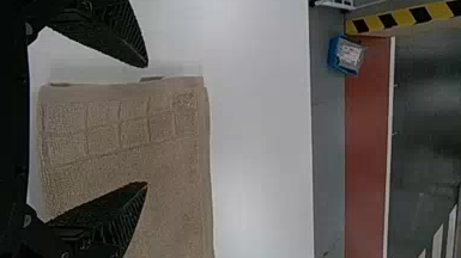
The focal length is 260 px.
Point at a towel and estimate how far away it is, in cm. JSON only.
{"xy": [173, 161], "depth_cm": 30.6}
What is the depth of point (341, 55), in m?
1.839
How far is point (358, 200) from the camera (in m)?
2.419
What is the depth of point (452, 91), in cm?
414.2
